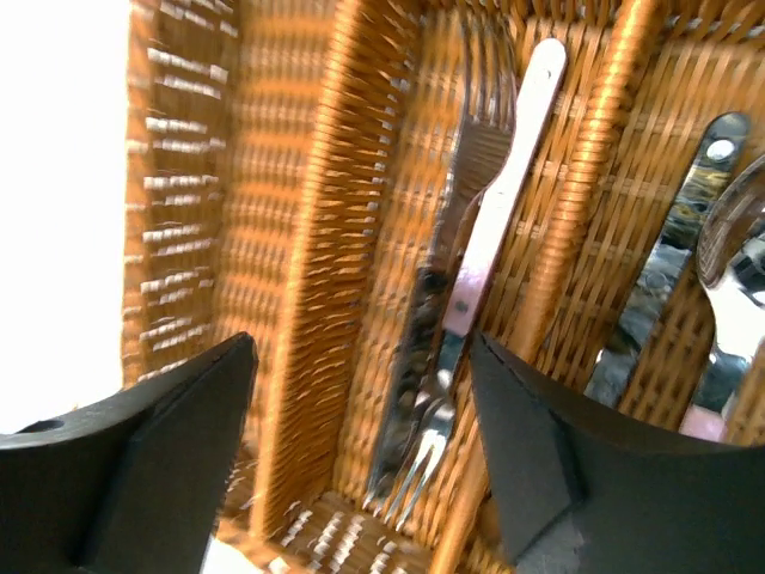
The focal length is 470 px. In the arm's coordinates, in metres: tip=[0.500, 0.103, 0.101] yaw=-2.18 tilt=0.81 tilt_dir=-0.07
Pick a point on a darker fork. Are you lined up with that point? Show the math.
Darker fork: at (420, 341)
Spot straight below the gripper: (427, 311)
Gap right in the picture: about -0.003 m
Gap up in the picture: about -0.014 m
Picture right, in the arm's axes = (cos(yaw), sin(yaw)) = (cos(-2.18), sin(-2.18)) = (-0.572, -0.820)
Picture up, in the arm's axes = (-sin(yaw), cos(yaw)) = (0.820, -0.572)
Move = gap right * picture right + gap up * picture up = -0.003 * (-0.572, -0.820) + (-0.014) * (0.820, -0.572) = (-0.010, 0.010) m
Goal = tip + move = (0.500, 0.103) + (-0.010, 0.010) = (0.490, 0.113) m
Distance to move = sqrt((-0.010)^2 + 0.010^2) = 0.014 m
Lined up (within 0.02 m)? 0.014 < 0.02, so yes
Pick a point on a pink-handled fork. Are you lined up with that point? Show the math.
Pink-handled fork: at (483, 257)
Spot straight below the gripper: (427, 311)
Gap right in the picture: about 0.020 m
Gap up in the picture: about 0.022 m
Picture right, in the arm's axes = (cos(yaw), sin(yaw)) = (cos(-2.18), sin(-2.18)) = (-0.572, -0.820)
Picture up, in the arm's axes = (-sin(yaw), cos(yaw)) = (0.820, -0.572)
Move = gap right * picture right + gap up * picture up = 0.020 * (-0.572, -0.820) + 0.022 * (0.820, -0.572) = (0.007, -0.029) m
Goal = tip + move = (0.500, 0.103) + (0.007, -0.029) = (0.507, 0.074) m
Distance to move = sqrt(0.007^2 + (-0.029)^2) = 0.030 m
Lined up (within 0.02 m)? 0.030 >= 0.02, so no
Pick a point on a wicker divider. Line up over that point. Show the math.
Wicker divider: at (316, 239)
Spot straight below the gripper: (427, 311)
Gap right in the picture: about -0.034 m
Gap up in the picture: about 0.030 m
Picture right, in the arm's axes = (cos(yaw), sin(yaw)) = (cos(-2.18), sin(-2.18)) = (-0.572, -0.820)
Picture up, in the arm's axes = (-sin(yaw), cos(yaw)) = (0.820, -0.572)
Move = gap right * picture right + gap up * picture up = -0.034 * (-0.572, -0.820) + 0.030 * (0.820, -0.572) = (0.044, 0.011) m
Goal = tip + move = (0.500, 0.103) + (0.044, 0.011) = (0.544, 0.114) m
Distance to move = sqrt(0.044^2 + 0.011^2) = 0.045 m
Lined up before moving (within 0.02 m)? 0.045 >= 0.02, so no
